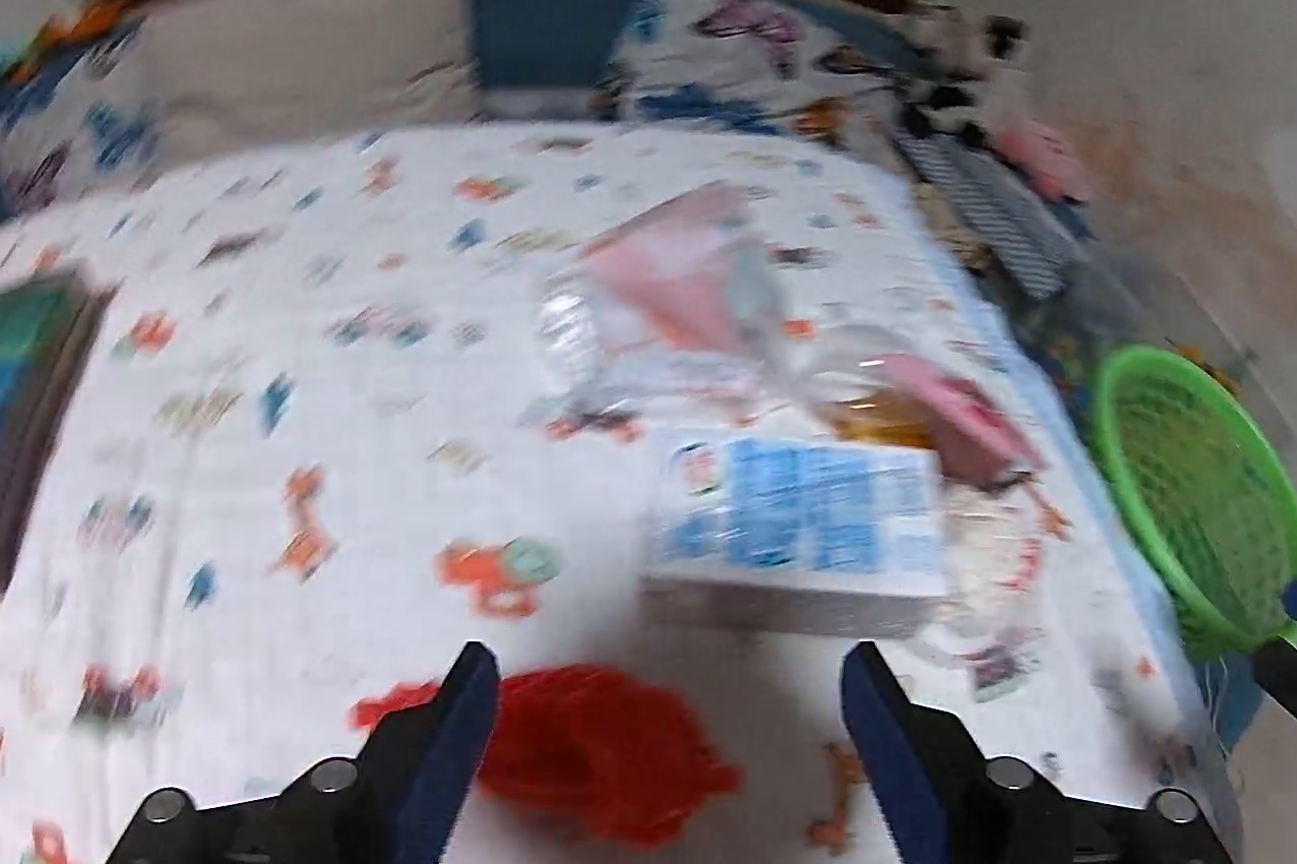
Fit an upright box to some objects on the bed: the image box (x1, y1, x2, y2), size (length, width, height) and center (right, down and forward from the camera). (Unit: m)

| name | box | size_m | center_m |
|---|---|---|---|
| blue and white box | [643, 431, 946, 637] | [0.099, 0.064, 0.059] | [0.049, 0.041, 0.223] |

